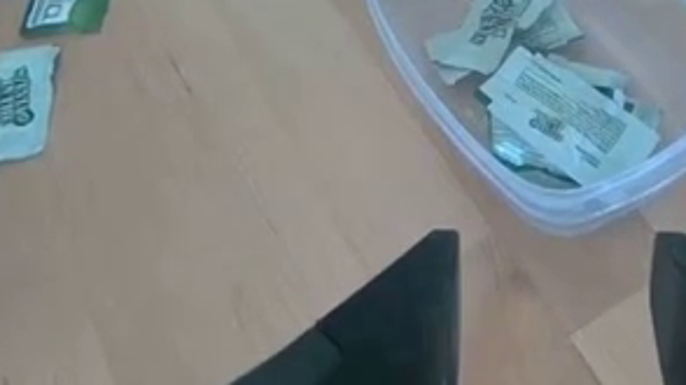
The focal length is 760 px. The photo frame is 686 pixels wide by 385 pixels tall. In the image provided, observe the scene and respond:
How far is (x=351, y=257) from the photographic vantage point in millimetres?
282

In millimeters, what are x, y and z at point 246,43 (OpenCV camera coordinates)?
(-41, -67, 348)

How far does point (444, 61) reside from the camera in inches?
11.87

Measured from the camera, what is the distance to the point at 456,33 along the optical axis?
12.07 inches

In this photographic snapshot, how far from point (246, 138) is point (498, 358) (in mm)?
139

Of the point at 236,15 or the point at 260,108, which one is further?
the point at 236,15

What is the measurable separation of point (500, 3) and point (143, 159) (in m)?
0.16

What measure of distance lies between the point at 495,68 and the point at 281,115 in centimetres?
9.2

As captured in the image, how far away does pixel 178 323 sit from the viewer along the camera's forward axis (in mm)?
289

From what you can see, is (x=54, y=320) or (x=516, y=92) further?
(x=54, y=320)

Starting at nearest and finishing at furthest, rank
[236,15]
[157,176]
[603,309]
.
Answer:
[603,309] → [157,176] → [236,15]

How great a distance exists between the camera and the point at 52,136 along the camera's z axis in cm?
35.0

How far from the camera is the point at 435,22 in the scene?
319 millimetres

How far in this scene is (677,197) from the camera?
255 mm

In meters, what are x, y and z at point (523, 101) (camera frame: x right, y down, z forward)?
(0.067, -0.034, 0.273)

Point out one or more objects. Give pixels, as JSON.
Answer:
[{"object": "clear bin", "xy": [551, 47]}]

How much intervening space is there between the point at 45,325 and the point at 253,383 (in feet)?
0.85

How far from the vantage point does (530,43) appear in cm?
29.3
